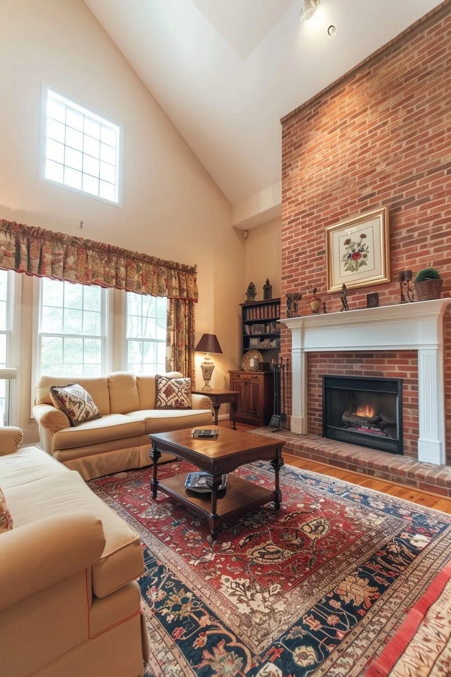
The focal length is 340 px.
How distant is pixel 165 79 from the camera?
4.52 m

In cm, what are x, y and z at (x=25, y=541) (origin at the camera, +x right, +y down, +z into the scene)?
(-52, 53, 87)

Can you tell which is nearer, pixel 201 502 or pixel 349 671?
pixel 349 671

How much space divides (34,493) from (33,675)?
0.72m

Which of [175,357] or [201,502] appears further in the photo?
[175,357]

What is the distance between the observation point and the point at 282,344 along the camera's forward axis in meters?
4.39

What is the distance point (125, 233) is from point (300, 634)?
435cm

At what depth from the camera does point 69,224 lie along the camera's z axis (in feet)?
12.9

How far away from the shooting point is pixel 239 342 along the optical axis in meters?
5.87

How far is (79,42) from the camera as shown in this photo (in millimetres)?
4082

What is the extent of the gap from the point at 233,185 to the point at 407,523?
5.07 metres

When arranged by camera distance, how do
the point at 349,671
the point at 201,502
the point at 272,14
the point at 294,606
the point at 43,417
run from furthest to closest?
the point at 272,14 → the point at 43,417 → the point at 201,502 → the point at 294,606 → the point at 349,671

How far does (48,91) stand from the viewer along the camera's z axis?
3.82 metres

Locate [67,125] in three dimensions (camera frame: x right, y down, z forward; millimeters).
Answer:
(-1898, -2558, 4035)

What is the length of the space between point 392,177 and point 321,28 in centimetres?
168

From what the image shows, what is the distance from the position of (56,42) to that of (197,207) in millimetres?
2475

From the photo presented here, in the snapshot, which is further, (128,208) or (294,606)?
(128,208)

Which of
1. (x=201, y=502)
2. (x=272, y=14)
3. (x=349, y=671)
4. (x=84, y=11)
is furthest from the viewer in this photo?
(x=84, y=11)

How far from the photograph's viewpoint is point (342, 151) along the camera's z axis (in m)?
3.79

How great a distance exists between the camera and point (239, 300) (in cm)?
593

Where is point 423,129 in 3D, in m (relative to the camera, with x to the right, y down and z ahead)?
(1.85, -1.96, 3.14)

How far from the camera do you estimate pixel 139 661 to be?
1.08 m

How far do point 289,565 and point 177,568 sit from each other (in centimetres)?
55
